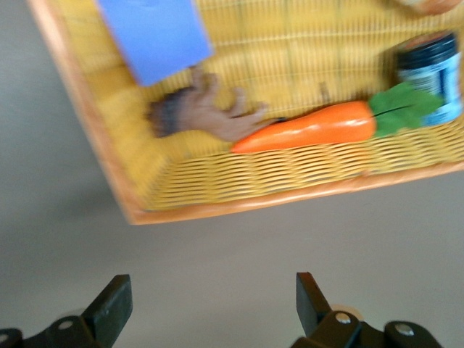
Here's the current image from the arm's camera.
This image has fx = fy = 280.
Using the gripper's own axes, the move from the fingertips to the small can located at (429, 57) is 18.6cm to the right, 15.4cm up and 10.0cm forward.
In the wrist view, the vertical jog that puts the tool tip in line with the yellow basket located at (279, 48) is 16.8cm up.
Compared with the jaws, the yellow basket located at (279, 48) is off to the right.
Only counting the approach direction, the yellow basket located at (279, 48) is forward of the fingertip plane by 12.4cm.
